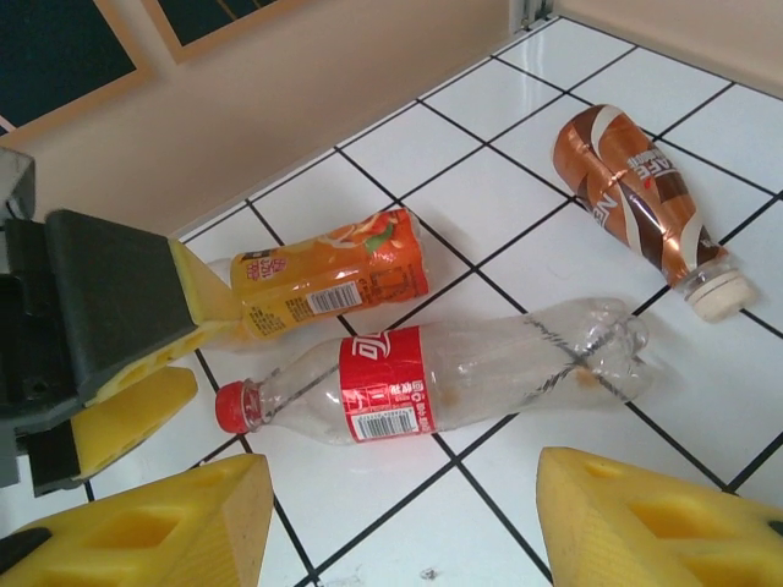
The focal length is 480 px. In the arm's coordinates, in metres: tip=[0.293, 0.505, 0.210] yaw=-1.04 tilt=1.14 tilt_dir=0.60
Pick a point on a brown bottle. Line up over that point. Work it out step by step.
Brown bottle: at (620, 176)
Where the gripper would land: below the picture
Error right in the picture: about 0.129 m
Error up in the picture: about 0.226 m
Picture right, in the arm's axes = (cos(yaw), sin(yaw)) = (cos(-1.04), sin(-1.04)) = (0.506, -0.862)
Picture up, in the arm's axes = (-sin(yaw), cos(yaw)) = (0.862, 0.506)
Move = error right * picture right + error up * picture up = 0.129 * (0.506, -0.862) + 0.226 * (0.862, 0.506) = (0.260, 0.003) m
Target = tip + move = (0.293, 0.505) + (0.260, 0.003) = (0.553, 0.508) m
Distance to move = sqrt(0.260^2 + 0.003^2) = 0.260 m
Lined up before the move (within 0.02 m)? 0.260 >= 0.02, so no
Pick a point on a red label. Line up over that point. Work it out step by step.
Red label: at (382, 366)
Where the gripper would land: below the picture
Error right in the picture: about -0.029 m
Error up in the picture: about 0.101 m
Picture right, in the arm's axes = (cos(yaw), sin(yaw)) = (cos(-1.04), sin(-1.04)) = (0.506, -0.862)
Picture up, in the arm's axes = (-sin(yaw), cos(yaw)) = (0.862, 0.506)
Move = error right * picture right + error up * picture up = -0.029 * (0.506, -0.862) + 0.101 * (0.862, 0.506) = (0.072, 0.076) m
Target = tip + move = (0.293, 0.505) + (0.072, 0.076) = (0.365, 0.581) m
Distance to move = sqrt(0.072^2 + 0.076^2) = 0.105 m
Lined up before the move (within 0.02 m)? 0.105 >= 0.02, so no
